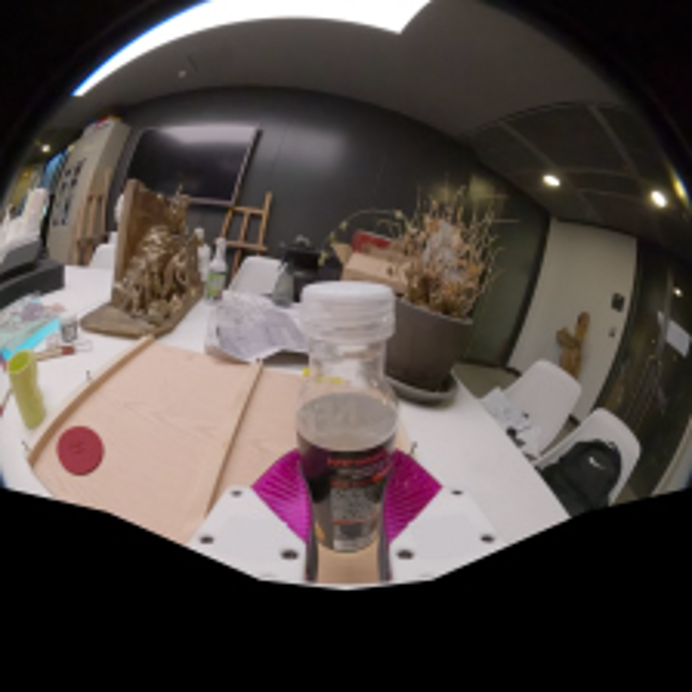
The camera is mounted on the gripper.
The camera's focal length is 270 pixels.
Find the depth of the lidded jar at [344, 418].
The scene depth at the lidded jar at [344, 418] is 0.097 m.
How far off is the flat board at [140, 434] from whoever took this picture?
The flat board at [140, 434] has a depth from the camera of 0.271 m.
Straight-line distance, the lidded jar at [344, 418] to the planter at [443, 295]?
Measured in 3D, the distance from the lidded jar at [344, 418] to the planter at [443, 295] is 0.546 m.
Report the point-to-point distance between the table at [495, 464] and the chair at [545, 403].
The distance from the table at [495, 464] to the chair at [545, 403] is 0.962 m.
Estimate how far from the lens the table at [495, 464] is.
From the lens, the table at [495, 464] is about 0.422 m away.
